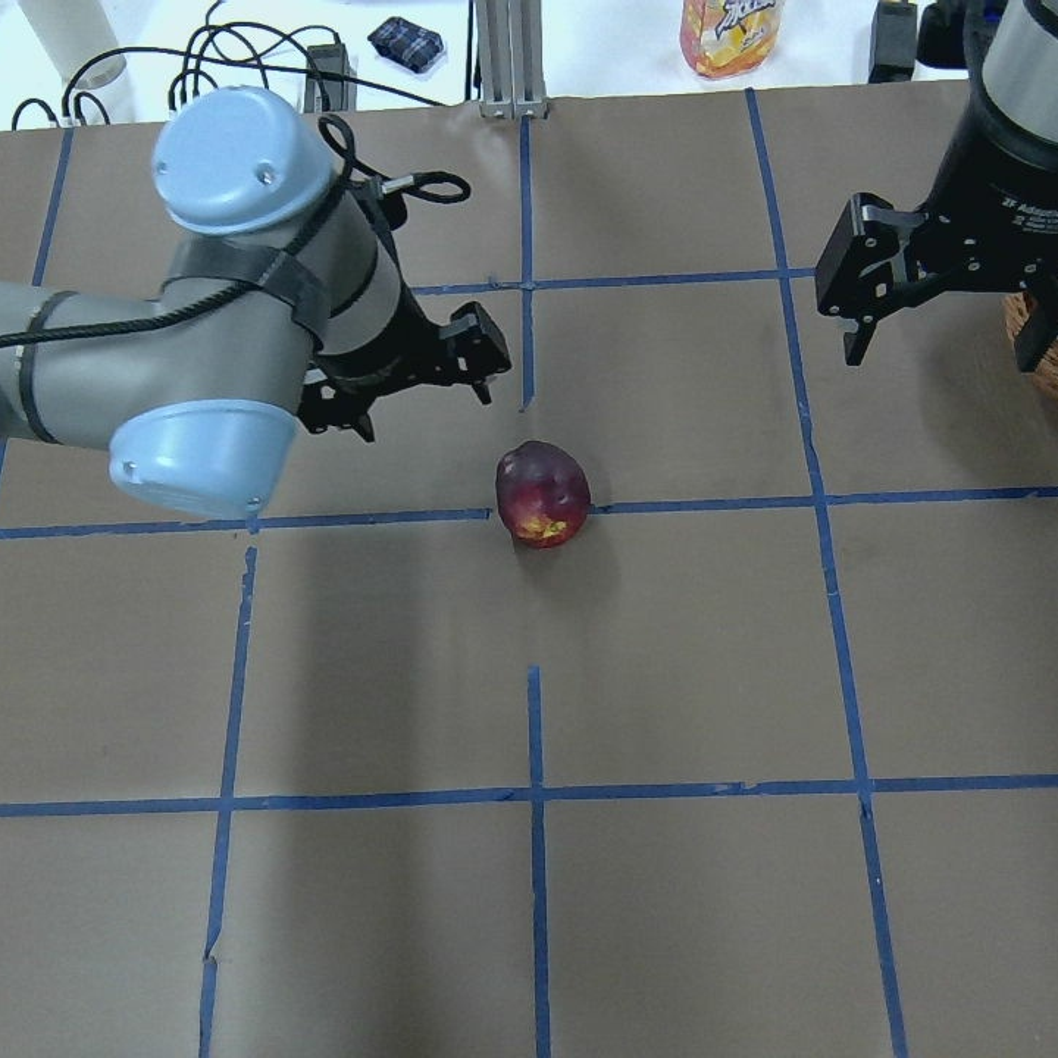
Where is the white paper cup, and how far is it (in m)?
(74, 33), 1.169 m
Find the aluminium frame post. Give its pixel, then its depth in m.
(512, 80), 1.025 m
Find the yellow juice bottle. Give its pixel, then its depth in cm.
(719, 38), 113.9 cm
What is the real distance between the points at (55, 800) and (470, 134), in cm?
74.0
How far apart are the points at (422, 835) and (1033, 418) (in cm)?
63.0
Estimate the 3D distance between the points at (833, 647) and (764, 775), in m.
0.120
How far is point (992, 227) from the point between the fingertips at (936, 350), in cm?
13.3
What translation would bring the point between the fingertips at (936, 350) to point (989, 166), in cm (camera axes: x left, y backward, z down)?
3.9, 14.5, -5.0
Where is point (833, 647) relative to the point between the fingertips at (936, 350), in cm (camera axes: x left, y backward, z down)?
-2.6, -25.9, 19.3
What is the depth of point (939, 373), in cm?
91.2
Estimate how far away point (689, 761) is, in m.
0.789
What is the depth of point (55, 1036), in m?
0.733
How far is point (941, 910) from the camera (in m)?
0.739
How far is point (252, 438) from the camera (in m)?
0.466
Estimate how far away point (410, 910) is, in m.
0.754
